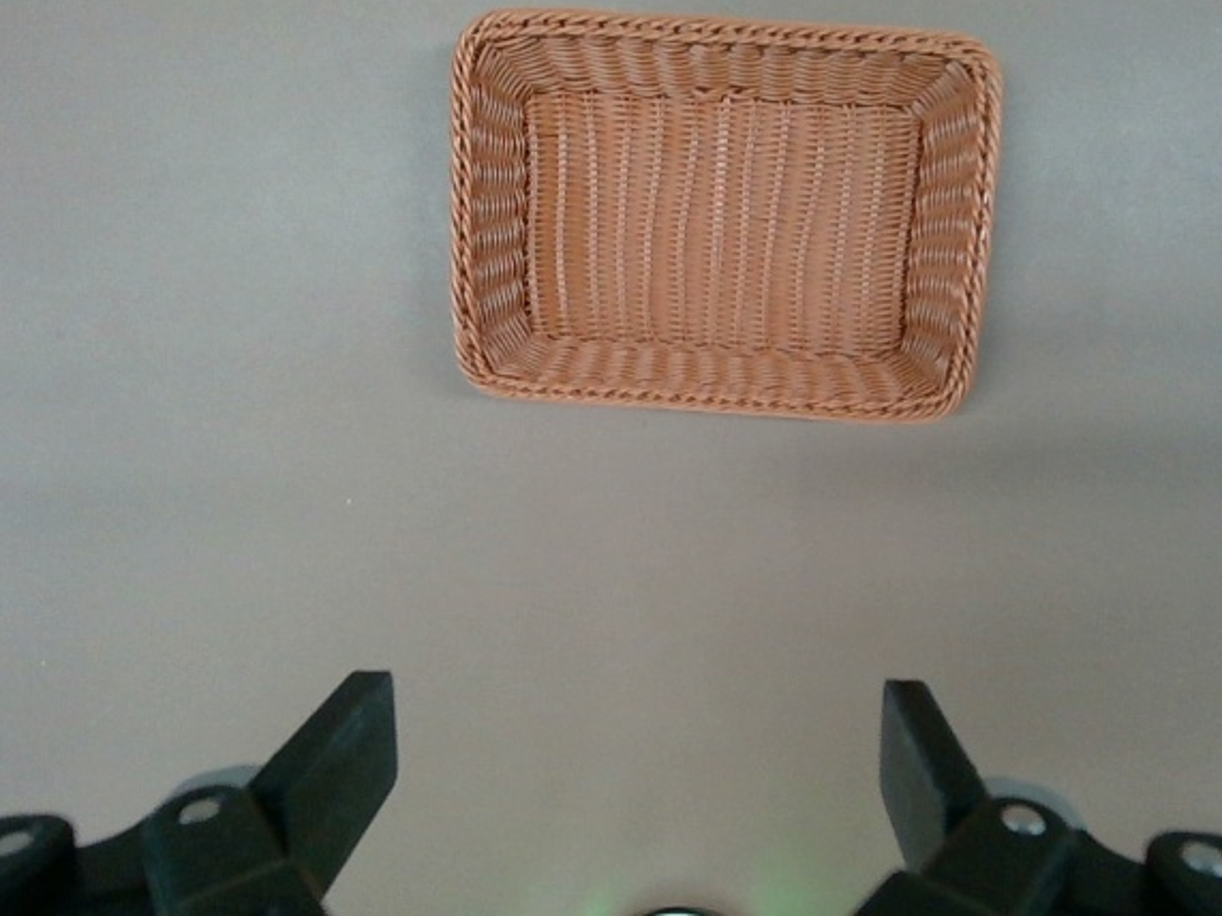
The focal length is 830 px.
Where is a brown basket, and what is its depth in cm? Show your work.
Pixel: (715, 215)
Edges: (453, 200), (987, 230)
Span in the image = sqrt((987 - 453)^2 + (230 - 200)^2) = 535 px
Physical span: about 34.2 cm
Distance = focal length * physical span / span in the image = 830 * 34.2 / 535 = 53.1 cm
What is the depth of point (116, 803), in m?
0.694
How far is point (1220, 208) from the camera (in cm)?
57.9
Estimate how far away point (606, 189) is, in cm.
58.6
